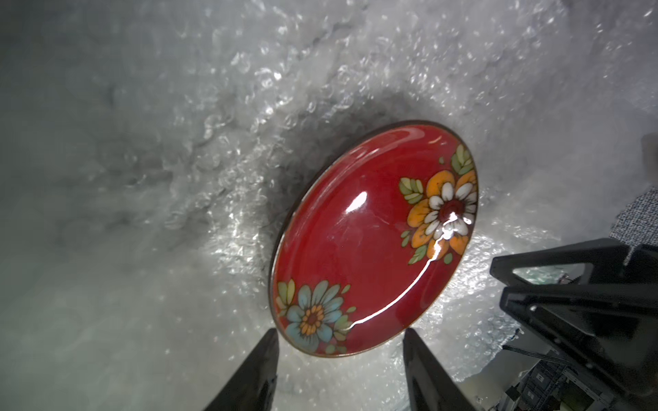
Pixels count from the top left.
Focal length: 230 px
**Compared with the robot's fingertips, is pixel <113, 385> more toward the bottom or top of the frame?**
bottom

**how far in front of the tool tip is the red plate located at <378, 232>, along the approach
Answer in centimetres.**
roughly 6.6 cm

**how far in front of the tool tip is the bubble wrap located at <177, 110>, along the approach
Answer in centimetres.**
roughly 3.3 cm

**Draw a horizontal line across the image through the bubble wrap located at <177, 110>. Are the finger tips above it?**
no

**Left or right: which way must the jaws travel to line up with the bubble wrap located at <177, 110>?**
left

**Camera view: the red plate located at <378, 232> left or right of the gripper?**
right

